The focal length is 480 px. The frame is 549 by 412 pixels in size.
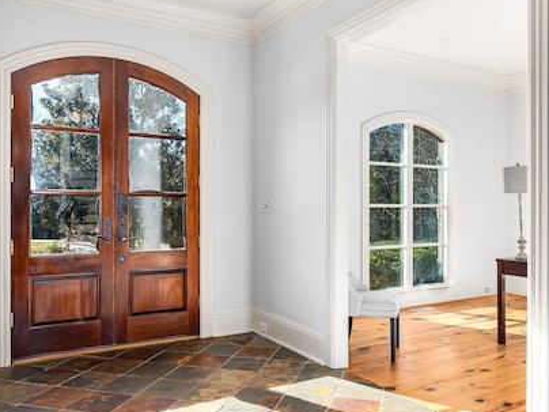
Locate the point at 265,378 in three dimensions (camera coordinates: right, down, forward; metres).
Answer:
(-0.06, 1.29, 3.59)

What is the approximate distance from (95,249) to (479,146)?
17.4 ft

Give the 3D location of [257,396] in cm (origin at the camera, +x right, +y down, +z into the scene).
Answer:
(-11, 129, 326)

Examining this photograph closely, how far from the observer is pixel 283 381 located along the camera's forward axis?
139 inches

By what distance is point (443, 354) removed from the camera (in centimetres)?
419

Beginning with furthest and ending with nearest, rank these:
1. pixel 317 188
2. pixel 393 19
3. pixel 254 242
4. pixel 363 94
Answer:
pixel 363 94
pixel 254 242
pixel 317 188
pixel 393 19

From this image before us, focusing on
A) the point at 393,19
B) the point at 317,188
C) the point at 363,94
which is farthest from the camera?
the point at 363,94

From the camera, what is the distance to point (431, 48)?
18.7ft

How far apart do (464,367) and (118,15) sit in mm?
4242

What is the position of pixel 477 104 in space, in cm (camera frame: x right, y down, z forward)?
(289, -144, 680)

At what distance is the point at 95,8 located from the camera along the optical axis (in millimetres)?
4312

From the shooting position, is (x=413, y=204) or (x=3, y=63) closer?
(x=3, y=63)

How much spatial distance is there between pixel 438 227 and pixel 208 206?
347 centimetres

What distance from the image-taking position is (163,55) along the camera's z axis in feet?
15.2

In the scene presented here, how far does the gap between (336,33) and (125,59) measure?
1.94 m

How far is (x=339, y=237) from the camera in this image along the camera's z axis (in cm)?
387

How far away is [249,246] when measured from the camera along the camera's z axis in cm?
501

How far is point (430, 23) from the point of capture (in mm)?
4888

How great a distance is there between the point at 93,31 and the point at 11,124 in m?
1.08

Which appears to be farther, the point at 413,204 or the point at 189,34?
the point at 413,204

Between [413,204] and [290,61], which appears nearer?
[290,61]

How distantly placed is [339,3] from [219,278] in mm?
2747

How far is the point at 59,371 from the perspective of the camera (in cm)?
378
